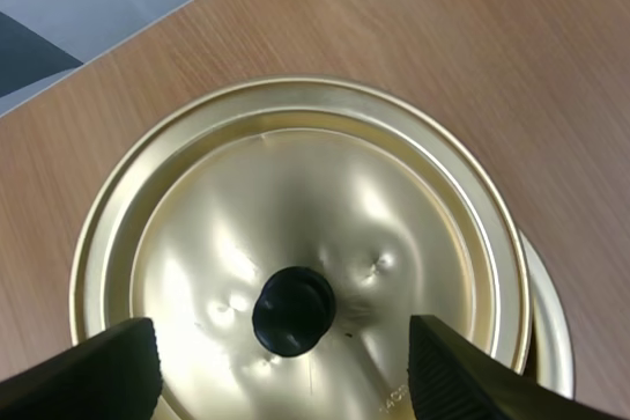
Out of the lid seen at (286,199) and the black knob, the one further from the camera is the lid.
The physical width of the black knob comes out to 2.6 cm.
